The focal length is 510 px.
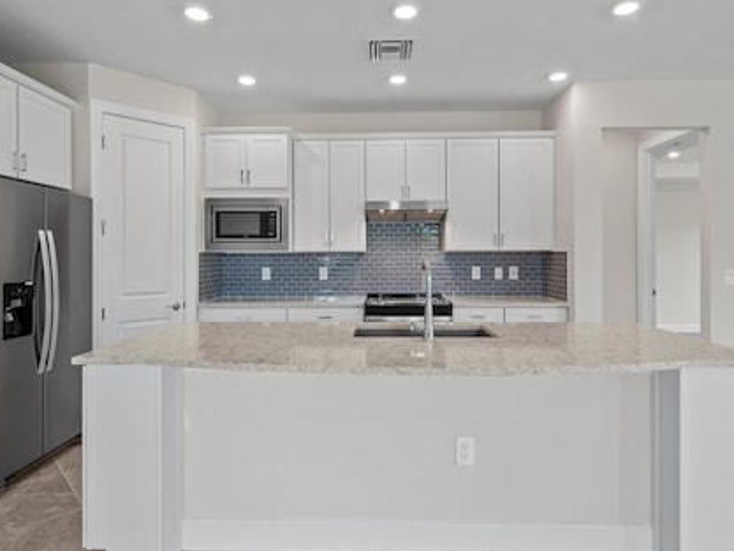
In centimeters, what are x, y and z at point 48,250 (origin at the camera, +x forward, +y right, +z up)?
(290, -181, 14)

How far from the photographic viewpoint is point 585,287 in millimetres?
3911

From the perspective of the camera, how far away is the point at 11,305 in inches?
105

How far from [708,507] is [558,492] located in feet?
1.66

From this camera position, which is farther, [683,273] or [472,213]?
[683,273]

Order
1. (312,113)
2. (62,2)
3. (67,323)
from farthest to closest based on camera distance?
(312,113)
(67,323)
(62,2)

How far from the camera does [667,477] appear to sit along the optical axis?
1.93 meters

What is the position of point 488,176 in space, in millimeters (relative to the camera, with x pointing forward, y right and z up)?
(4249, 1013, 826)

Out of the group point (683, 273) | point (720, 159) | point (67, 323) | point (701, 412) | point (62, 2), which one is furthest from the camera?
point (683, 273)

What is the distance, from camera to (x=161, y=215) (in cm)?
383

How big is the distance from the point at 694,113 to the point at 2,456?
4.95m

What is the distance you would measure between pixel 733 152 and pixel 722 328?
1.33m

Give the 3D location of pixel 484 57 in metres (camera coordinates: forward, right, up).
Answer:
(3.32, 0.77, 1.44)

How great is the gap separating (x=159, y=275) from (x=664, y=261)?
7.35m

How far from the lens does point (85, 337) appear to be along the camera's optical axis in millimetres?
3326

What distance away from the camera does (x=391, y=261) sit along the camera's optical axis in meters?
4.64

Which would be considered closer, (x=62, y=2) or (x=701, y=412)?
(x=701, y=412)

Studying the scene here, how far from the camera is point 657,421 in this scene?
6.57ft

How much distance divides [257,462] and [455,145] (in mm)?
3077

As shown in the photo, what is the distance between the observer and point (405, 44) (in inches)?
123

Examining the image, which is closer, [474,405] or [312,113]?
[474,405]

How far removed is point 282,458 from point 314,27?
7.59 ft

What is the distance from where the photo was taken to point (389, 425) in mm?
2078
